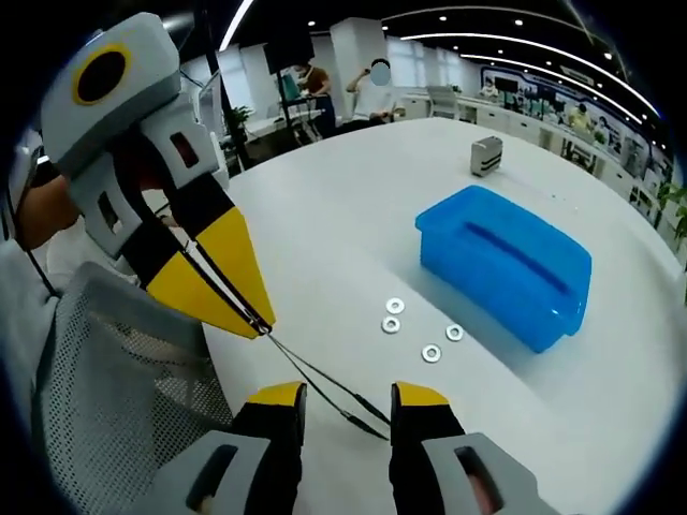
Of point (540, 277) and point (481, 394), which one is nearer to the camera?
point (481, 394)

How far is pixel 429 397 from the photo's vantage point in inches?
3.28

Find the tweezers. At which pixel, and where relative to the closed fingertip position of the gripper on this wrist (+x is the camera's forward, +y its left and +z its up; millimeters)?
(365, 426), offset (7, -9, -46)

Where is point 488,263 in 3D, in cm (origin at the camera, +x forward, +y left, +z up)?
(14.8, -10.8, 0.7)

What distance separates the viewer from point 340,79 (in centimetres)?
268.8

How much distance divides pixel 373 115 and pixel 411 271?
197.9 centimetres

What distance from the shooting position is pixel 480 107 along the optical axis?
62.24 inches

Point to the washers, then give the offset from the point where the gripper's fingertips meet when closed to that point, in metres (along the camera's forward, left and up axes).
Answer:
[396, 306], offset (0.073, -0.041, 0.031)

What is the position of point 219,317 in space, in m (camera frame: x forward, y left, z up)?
(0.076, 0.048, -0.017)

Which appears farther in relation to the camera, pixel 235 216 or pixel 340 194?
pixel 340 194

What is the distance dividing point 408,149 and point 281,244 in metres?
0.414

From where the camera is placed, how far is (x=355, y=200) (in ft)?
1.120

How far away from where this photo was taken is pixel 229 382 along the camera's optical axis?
0.546ft

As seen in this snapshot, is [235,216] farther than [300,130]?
No

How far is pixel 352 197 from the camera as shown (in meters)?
0.347

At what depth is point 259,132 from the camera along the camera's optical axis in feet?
5.512

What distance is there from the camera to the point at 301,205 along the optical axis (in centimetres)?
35.8

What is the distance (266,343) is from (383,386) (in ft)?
0.359

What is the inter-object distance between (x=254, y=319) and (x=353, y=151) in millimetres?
553
